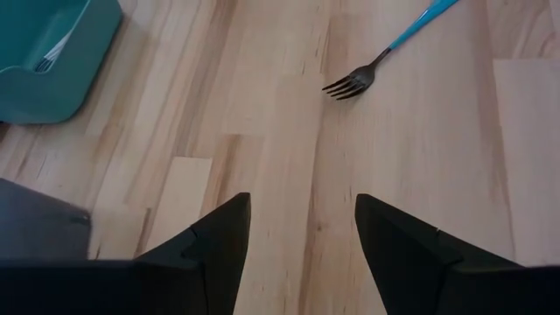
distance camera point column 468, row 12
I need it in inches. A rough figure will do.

It's 10 inches away.

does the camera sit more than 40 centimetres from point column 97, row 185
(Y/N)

N

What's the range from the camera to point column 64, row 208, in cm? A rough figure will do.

About 24 centimetres.

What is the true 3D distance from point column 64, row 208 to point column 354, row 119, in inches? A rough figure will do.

About 10 inches, straight-line.

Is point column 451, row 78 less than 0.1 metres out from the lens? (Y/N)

N

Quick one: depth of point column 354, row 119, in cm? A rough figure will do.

24 centimetres from the camera.

